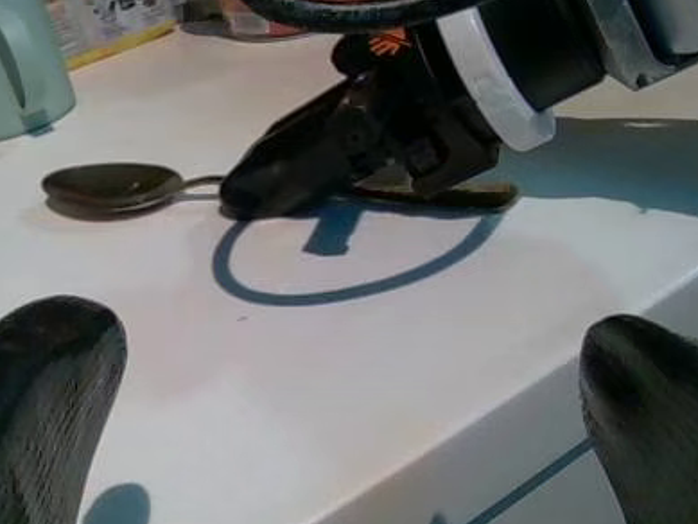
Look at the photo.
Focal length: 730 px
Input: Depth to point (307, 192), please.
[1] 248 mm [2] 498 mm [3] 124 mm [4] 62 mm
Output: 1
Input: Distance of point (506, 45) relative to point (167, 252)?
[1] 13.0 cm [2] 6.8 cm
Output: 1
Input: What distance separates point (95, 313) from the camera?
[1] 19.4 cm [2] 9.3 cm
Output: 2
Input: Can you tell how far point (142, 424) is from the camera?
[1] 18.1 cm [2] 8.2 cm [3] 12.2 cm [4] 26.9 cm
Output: 1
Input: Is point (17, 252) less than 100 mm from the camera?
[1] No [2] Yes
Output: 1
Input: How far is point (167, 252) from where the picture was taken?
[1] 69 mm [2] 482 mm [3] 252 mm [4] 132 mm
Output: 3
